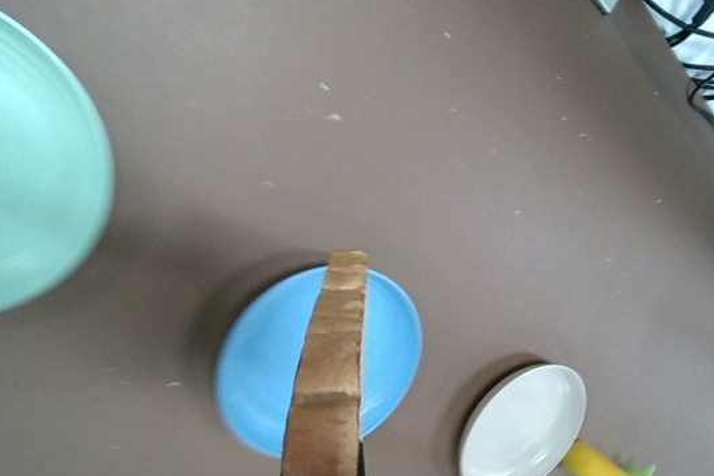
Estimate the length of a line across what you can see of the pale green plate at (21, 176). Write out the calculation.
Physical size ≈ 17.5 cm
Edge pixels: (20, 26), (20, 303)
Apparent size = 303 - 26 = 277 px
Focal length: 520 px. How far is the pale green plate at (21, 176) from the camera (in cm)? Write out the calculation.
Distance from the camera = focal length × physical size / apparent size = 520 × 17.5 / 277 = 32.9 cm
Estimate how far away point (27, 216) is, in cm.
34.0
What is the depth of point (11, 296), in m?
0.348
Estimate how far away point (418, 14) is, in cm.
41.7
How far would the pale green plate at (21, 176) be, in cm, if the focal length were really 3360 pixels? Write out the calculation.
Distance from the camera = focal length × physical size / apparent size = 3360 × 17.5 / 277 = 212.3 cm
